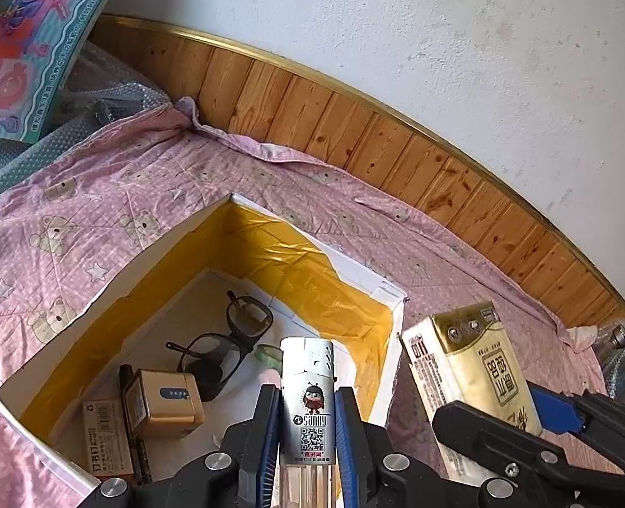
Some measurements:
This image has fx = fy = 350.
Quick check: how far is the small carton near column 108, row 445 from the spot at column 81, row 408 (cm)?
distance from the small carton near column 108, row 445 to the spot at column 81, row 408 is roughly 4.3 cm

Is the spot at column 160, row 214 less than 24 cm from the camera? Reply YES or NO.
NO.

does the box near column 250, row 286 sit closer to the lens than the lighter near column 308, row 431 does
Reply YES or NO.
NO.

Which is farther from the spot the photo was taken from, the small carton near column 108, row 445 or the spot at column 371, row 327?
Of the small carton near column 108, row 445 and the spot at column 371, row 327, the one farther from the camera is the spot at column 371, row 327.

From the camera, how far is the spot at column 443, row 282 (cm)?
Looking through the camera, the spot at column 443, row 282 is about 68.8 cm away.

how much further is the spot at column 287, row 191 than the gold case near column 164, row 403 from the cam
Report lengths in cm.
The distance from the camera to the spot at column 287, row 191 minus the distance to the gold case near column 164, row 403 comes out to 42.6 cm.

